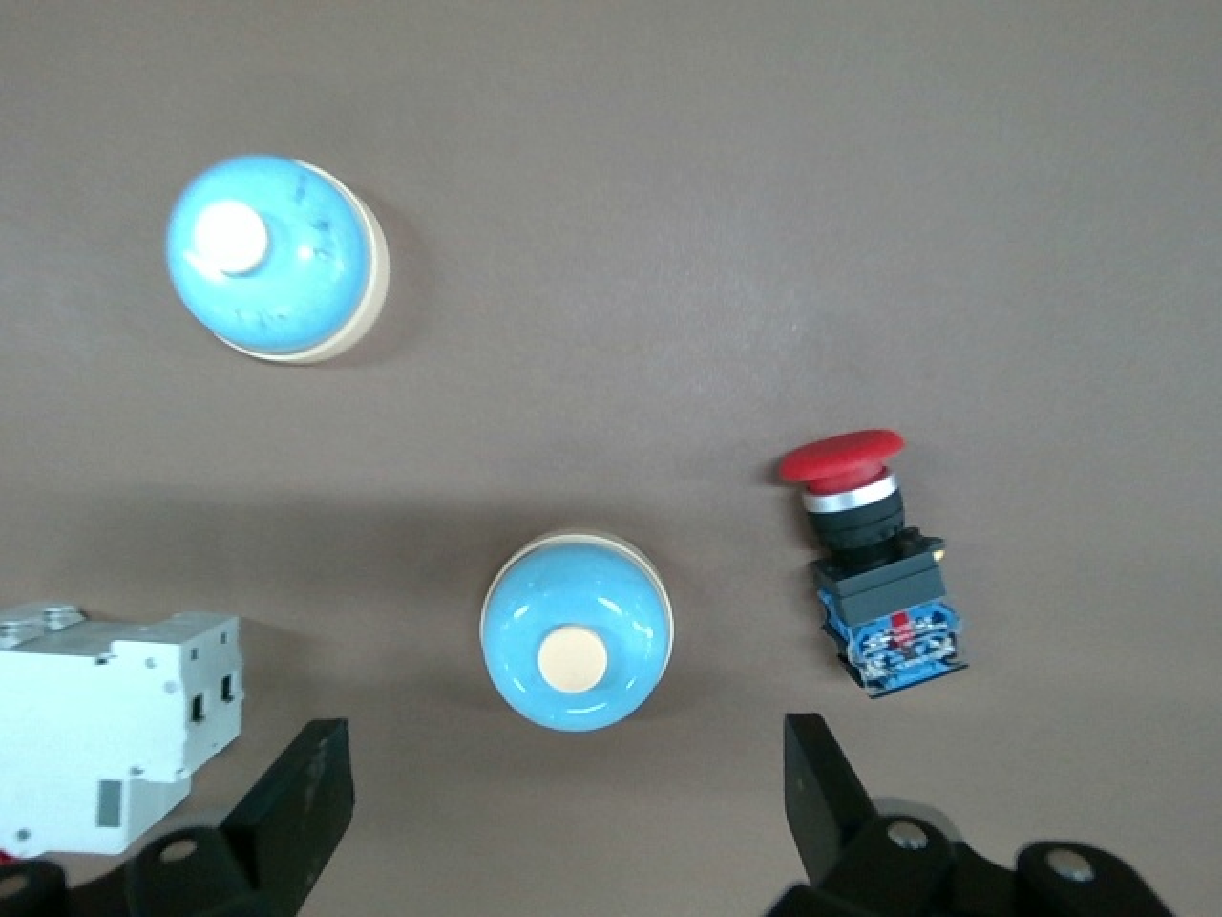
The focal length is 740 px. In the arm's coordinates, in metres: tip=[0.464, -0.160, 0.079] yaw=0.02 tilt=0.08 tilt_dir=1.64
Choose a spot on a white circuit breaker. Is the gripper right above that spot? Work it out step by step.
White circuit breaker: pixel (111, 707)
Spot straight below the gripper: (576, 663)
Error right in the picture: about -0.139 m
Error up in the picture: about -0.013 m
Picture right, in the arm's axes = (cos(yaw), sin(yaw)) = (cos(0.02), sin(0.02)) = (1.000, 0.020)
Picture up, in the arm's axes = (-sin(yaw), cos(yaw)) = (-0.020, 1.000)
Move = error right * picture right + error up * picture up = -0.139 * (1.000, 0.020) + (-0.013) * (-0.020, 1.000) = (-0.139, -0.016) m
Target = tip + move = (0.464, -0.160) + (-0.139, -0.016) = (0.325, -0.176) m
Length of the move = sqrt((-0.139)^2 + (-0.016)^2) = 0.140 m
Lined up (within 0.02 m)? 0.140 >= 0.02, so no
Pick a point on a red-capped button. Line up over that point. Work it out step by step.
Red-capped button: pixel (842, 463)
Spot straight below the gripper: (576, 663)
Error right in the picture: about 0.079 m
Error up in the picture: about 0.056 m
Picture right, in the arm's axes = (cos(yaw), sin(yaw)) = (cos(0.02), sin(0.02)) = (1.000, 0.020)
Picture up, in the arm's axes = (-sin(yaw), cos(yaw)) = (-0.020, 1.000)
Move = error right * picture right + error up * picture up = 0.079 * (1.000, 0.020) + 0.056 * (-0.020, 1.000) = (0.078, 0.058) m
Target = tip + move = (0.464, -0.160) + (0.078, 0.058) = (0.542, -0.102) m
Length of the move = sqrt(0.078^2 + 0.058^2) = 0.097 m
Lined up to begin with (within 0.02 m)? 0.097 >= 0.02, so no
